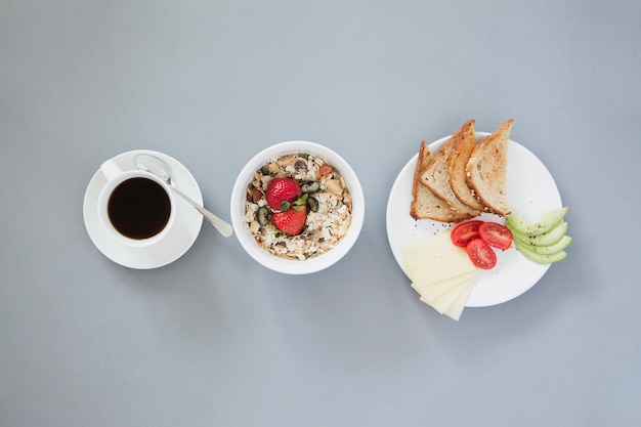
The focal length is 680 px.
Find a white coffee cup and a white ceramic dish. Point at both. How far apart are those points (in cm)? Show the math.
White coffee cup: pixel (135, 206), depth ≈ 77.4 cm
White ceramic dish: pixel (521, 202), depth ≈ 82.9 cm
Offset in the image plane ≈ 45.7 cm
Depth offset = 82.9 - 77.4 = 5.5 cm
Total distance = sqrt(offset in the image plane^2 + depth offset^2) = sqrt(45.7^2 + 5.5^2) = 46.0 cm
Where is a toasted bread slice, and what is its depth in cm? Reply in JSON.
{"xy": [492, 170], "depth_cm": 81.7}
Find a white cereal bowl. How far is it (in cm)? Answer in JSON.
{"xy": [292, 262], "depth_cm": 77.3}
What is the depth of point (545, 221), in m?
0.826
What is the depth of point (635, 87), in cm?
87.7
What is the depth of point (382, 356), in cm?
86.9
